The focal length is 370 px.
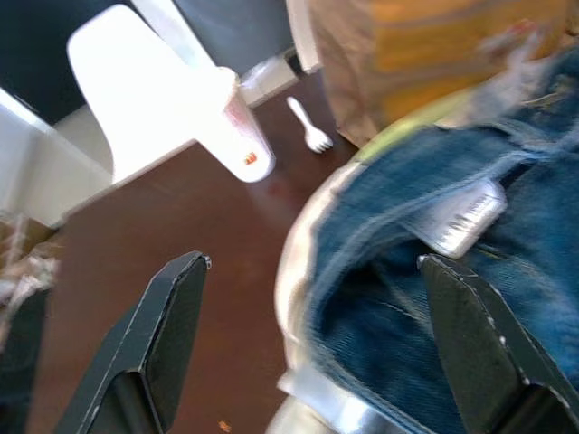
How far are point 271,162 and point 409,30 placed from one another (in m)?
0.29

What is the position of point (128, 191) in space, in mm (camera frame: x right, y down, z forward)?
(-287, -42, 644)

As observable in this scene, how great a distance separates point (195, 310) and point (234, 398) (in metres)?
0.29

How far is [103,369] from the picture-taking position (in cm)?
6.6

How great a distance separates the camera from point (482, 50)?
0.27 m

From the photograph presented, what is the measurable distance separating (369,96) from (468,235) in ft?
0.50

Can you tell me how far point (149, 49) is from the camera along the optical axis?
43.26 inches

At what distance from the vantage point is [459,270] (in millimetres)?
95

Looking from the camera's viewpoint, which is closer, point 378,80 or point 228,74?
point 378,80

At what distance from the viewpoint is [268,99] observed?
0.59m

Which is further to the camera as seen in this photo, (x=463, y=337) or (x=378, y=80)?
(x=378, y=80)

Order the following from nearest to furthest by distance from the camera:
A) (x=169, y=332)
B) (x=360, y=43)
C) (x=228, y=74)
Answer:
(x=169, y=332) < (x=360, y=43) < (x=228, y=74)

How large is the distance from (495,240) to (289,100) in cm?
41.8

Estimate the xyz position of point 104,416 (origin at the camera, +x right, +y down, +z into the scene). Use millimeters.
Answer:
(-32, 34, 61)

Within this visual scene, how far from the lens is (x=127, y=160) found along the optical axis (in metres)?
1.19

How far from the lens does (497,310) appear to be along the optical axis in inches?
3.10

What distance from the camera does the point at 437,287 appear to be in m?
0.10

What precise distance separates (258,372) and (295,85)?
1.401ft

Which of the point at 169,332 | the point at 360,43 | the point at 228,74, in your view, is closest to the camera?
the point at 169,332

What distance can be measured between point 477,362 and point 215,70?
0.44m

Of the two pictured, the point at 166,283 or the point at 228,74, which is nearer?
the point at 166,283

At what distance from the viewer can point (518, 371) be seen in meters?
0.07

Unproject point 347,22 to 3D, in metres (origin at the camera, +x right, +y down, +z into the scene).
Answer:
(0.037, -0.131, 0.250)
